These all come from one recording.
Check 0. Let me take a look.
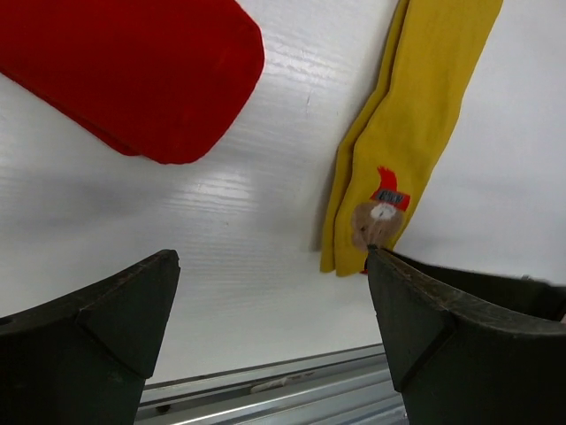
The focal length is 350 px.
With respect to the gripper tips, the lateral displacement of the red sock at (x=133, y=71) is 56 millimeters left.
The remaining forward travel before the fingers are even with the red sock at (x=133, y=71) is 53 millimeters.
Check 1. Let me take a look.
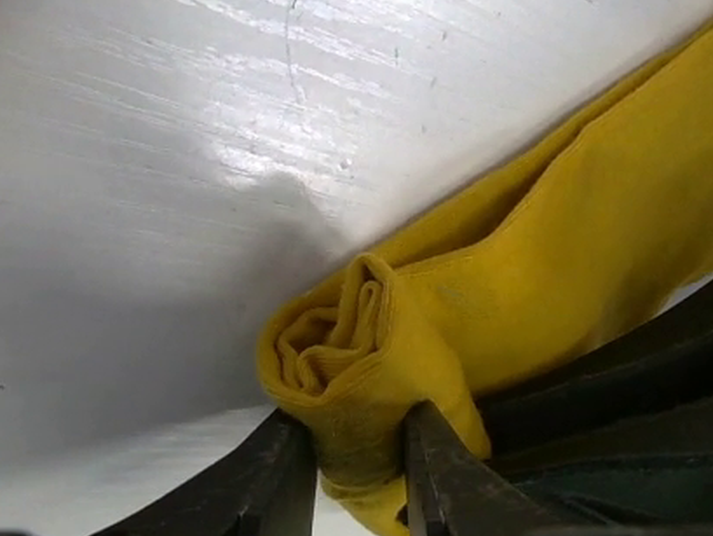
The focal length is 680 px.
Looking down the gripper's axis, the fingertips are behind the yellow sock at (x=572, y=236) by 41 millimeters.
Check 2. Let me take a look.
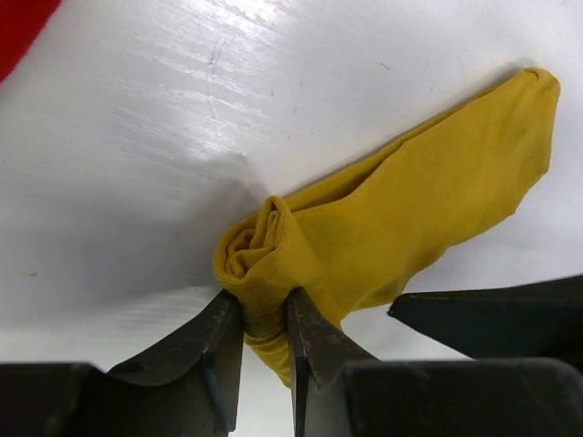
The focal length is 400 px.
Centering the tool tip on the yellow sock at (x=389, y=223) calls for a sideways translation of 53 millimeters right.
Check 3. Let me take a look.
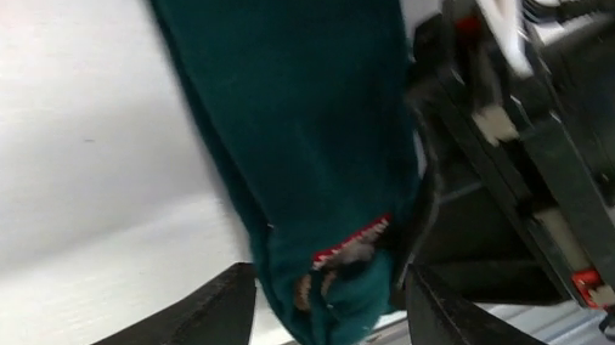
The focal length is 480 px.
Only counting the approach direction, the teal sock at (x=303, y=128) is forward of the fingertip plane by 56 millimeters.
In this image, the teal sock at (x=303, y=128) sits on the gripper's left.
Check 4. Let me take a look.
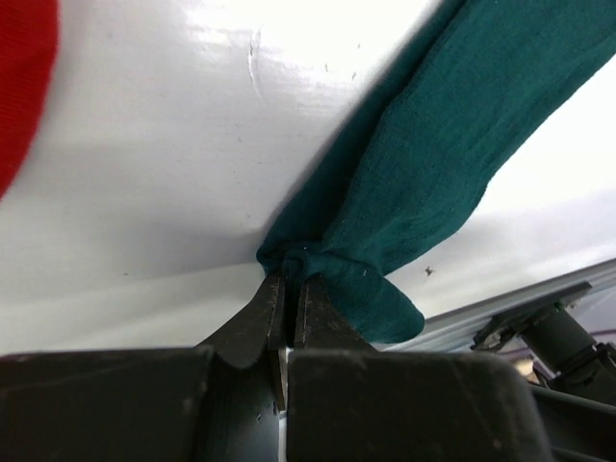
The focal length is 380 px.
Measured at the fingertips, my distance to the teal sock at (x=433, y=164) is 68 millimeters.
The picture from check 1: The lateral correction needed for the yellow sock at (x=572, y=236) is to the right.
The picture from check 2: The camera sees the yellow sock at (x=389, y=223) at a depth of 170 millimeters.
